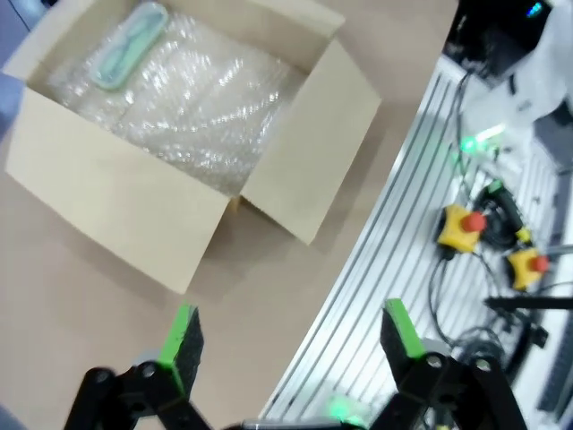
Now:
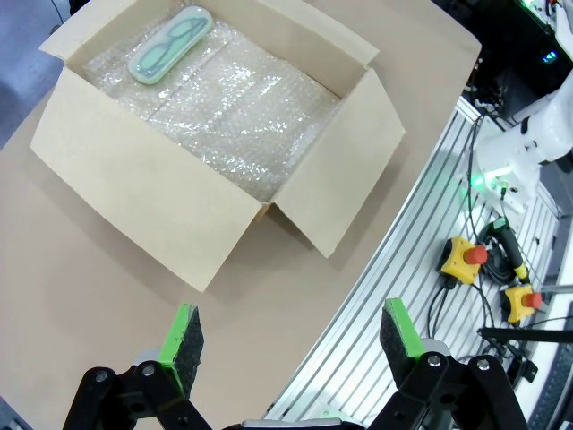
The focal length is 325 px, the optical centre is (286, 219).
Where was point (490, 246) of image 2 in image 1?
[487, 211]
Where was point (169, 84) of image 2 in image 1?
[132, 86]
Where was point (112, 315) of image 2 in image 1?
[103, 325]
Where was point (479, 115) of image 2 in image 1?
[464, 75]
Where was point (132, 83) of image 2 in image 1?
[96, 91]
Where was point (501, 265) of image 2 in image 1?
[502, 230]
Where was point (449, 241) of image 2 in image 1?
[444, 210]
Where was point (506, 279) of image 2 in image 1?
[508, 243]
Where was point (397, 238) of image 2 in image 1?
[389, 212]
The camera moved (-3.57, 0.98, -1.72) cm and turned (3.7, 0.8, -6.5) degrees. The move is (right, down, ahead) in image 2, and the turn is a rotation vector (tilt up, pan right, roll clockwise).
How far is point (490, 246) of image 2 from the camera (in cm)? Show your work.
Match in image 1: (487, 211)
Lens distortion: too large to triangulate
Depth: about 67.1 cm
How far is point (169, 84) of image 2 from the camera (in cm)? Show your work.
Match in image 1: (132, 86)
Lens distortion: too large to triangulate
Depth: about 44.7 cm
